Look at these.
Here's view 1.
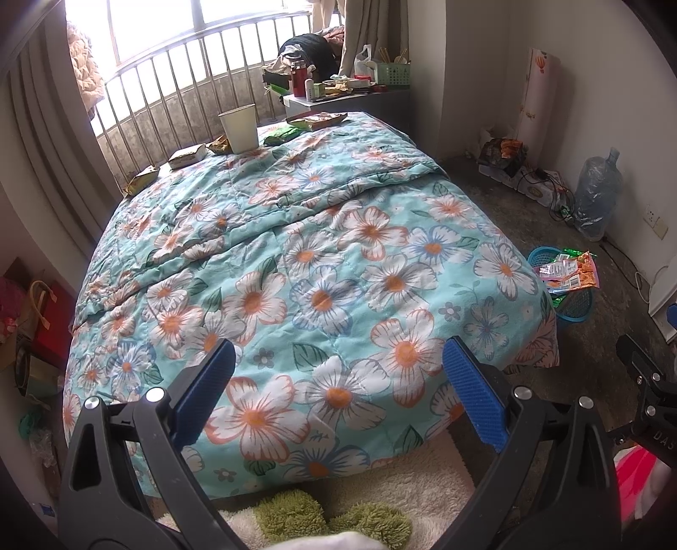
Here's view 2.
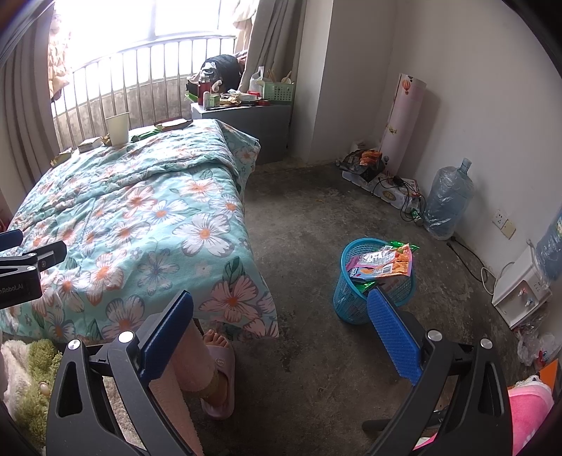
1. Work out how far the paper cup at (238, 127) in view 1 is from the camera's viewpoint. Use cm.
39.2
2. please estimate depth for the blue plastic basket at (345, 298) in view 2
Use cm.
61.8
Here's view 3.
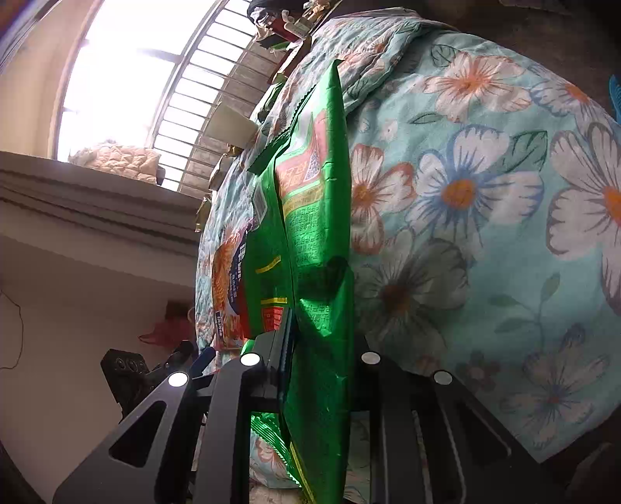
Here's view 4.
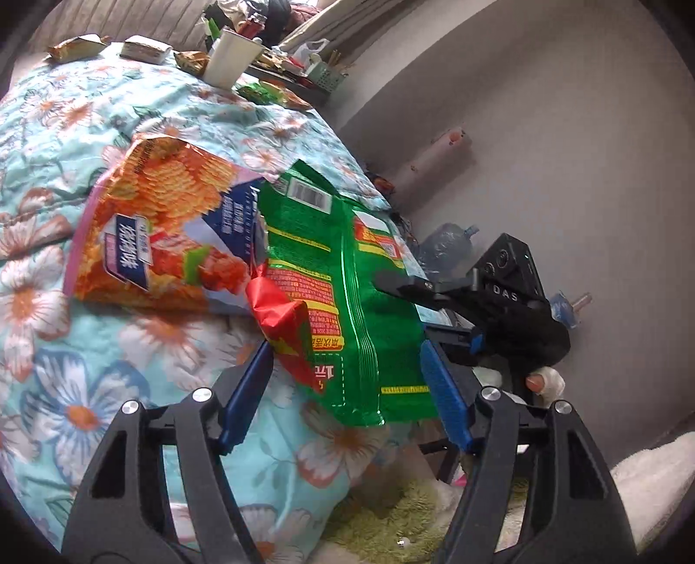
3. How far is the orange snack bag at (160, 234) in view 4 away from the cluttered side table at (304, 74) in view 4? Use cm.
127.8
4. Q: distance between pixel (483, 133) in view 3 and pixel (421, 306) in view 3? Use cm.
9.1
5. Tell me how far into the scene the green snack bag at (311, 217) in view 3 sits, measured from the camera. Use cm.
9.4
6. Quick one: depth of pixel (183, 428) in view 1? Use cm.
5.4
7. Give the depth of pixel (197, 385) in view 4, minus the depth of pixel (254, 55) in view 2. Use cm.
-97.4
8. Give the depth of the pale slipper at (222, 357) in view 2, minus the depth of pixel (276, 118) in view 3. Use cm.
21.5
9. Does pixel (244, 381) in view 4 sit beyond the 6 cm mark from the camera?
Yes.
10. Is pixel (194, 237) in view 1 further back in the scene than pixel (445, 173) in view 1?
No.
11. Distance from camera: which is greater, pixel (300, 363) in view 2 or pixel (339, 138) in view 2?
pixel (339, 138) in view 2
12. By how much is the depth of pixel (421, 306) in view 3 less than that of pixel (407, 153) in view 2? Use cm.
119.0
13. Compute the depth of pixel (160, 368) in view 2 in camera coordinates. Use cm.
6.2
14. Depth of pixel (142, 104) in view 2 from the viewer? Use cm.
168.8
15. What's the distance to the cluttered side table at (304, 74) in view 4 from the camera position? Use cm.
98.7
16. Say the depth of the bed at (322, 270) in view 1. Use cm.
25.0
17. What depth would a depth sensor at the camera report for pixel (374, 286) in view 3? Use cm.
12.6
